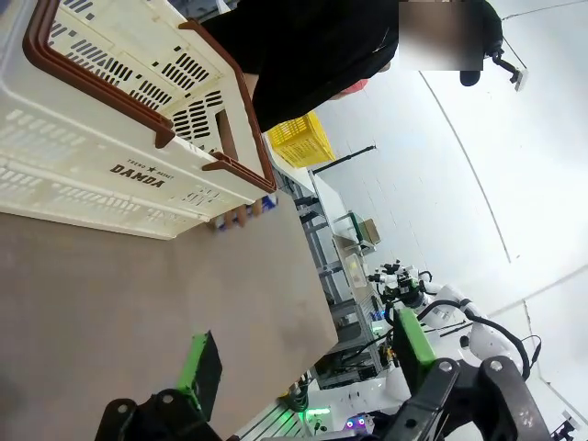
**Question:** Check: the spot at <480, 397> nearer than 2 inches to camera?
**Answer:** no

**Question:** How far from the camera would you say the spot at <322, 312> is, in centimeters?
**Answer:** Maybe 113.1 centimeters.

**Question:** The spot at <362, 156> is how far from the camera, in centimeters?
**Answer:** 461.4 centimeters from the camera.

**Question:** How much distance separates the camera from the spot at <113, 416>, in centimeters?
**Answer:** Somewhere near 8.5 centimeters.

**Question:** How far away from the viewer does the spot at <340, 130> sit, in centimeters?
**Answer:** Roughly 476.2 centimeters.

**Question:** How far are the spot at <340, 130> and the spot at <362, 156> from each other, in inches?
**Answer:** approx 21.2 inches

